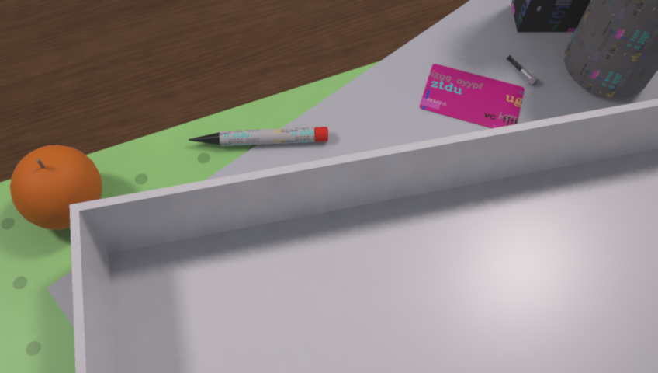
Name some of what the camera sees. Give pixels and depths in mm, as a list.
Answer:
- card [472,97]: 574 mm
- bolt [523,71]: 584 mm
- marker [265,136]: 535 mm

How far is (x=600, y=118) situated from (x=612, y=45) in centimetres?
8.3

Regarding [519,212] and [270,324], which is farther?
[519,212]

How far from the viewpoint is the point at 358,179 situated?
0.478 m

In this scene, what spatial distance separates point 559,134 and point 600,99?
0.119 m

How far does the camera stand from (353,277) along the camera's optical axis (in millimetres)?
486

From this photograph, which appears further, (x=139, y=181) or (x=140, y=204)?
(x=139, y=181)

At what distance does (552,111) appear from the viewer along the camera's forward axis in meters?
0.570

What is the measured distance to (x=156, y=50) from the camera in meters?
1.735

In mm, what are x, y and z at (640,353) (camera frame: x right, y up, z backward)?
(225, -121, -464)

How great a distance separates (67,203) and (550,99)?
41.4 cm

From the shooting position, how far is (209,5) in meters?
1.821

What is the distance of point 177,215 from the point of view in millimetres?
463

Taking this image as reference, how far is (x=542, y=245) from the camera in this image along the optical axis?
1.653 feet

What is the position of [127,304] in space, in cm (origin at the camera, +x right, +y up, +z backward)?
(-14.8, -8.6, -47.1)

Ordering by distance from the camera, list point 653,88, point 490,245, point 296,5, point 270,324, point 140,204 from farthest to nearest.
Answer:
point 296,5 > point 653,88 > point 490,245 > point 270,324 > point 140,204

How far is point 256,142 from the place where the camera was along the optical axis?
0.537 metres

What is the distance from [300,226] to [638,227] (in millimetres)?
270
